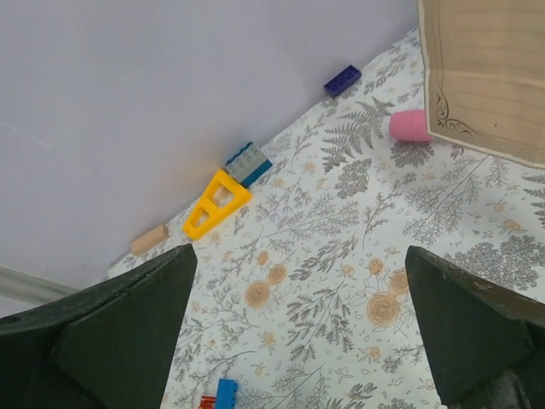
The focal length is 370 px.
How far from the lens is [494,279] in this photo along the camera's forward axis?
1.263 ft

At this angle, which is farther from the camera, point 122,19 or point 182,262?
point 122,19

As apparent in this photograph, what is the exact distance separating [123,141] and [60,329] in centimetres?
53.6

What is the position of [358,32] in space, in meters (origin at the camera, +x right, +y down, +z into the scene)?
(0.147, -0.290, 0.610)

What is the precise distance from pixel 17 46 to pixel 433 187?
20.78 inches

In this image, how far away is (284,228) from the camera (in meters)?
0.559

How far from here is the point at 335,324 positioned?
45.0cm

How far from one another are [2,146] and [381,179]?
0.508 m

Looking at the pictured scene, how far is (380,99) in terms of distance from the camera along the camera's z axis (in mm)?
591

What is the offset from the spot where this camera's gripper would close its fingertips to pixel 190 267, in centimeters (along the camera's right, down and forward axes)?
(-4.3, 0.5, 0.2)

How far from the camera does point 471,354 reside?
8.7cm

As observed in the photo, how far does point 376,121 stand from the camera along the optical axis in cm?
57.2

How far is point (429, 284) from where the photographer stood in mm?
118

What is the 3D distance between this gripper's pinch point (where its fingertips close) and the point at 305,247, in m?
0.380

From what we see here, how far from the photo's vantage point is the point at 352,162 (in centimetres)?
55.8

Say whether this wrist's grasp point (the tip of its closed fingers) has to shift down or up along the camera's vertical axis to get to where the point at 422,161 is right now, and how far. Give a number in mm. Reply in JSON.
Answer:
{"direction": "up", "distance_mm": 81}

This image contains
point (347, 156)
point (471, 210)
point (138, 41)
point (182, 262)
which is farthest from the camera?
point (347, 156)

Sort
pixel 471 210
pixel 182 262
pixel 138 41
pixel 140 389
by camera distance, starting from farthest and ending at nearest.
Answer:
pixel 138 41, pixel 471 210, pixel 182 262, pixel 140 389

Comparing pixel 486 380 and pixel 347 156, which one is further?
pixel 347 156

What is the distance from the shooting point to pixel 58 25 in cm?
44.1

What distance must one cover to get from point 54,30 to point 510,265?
58.4cm

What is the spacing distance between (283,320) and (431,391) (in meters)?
0.197

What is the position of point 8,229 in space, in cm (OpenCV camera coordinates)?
(-39.5, 3.8, 57.9)

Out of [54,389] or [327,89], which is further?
[327,89]

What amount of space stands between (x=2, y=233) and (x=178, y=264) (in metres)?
0.578

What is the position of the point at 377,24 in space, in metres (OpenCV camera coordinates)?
(0.180, -0.308, 0.613)

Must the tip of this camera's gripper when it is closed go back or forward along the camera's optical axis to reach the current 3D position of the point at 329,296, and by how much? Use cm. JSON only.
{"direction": "forward", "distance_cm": 32.2}
